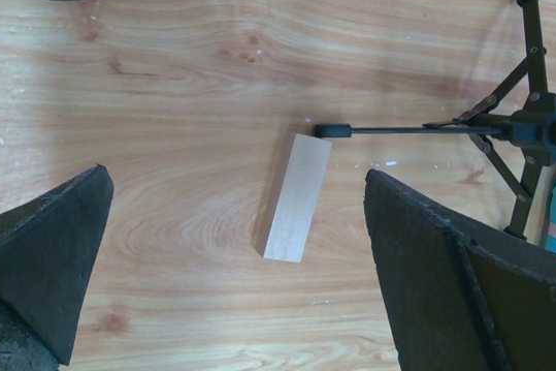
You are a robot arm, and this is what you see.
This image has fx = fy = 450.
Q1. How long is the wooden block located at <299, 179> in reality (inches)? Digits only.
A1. 2.9

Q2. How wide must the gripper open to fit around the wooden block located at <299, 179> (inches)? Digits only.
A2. 1.1

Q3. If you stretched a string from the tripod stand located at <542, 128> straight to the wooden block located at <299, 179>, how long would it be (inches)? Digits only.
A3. 5.3

